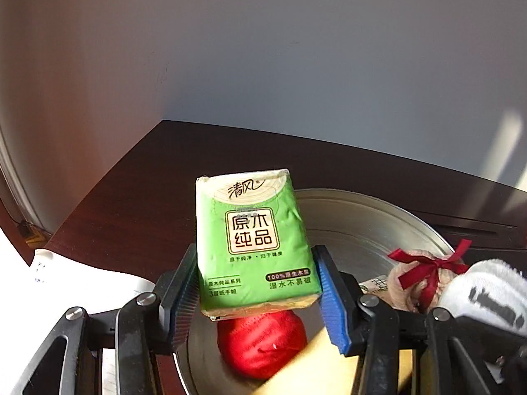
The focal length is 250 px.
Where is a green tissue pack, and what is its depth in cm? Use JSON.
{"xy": [253, 243], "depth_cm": 10.5}
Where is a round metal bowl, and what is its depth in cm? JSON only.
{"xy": [369, 218], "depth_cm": 25.7}
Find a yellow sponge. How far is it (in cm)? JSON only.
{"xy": [307, 392], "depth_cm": 10.8}
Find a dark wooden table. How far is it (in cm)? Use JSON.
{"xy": [154, 198], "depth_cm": 33.6}
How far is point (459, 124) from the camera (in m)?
0.419
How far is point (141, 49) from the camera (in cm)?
44.4
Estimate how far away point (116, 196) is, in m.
0.332
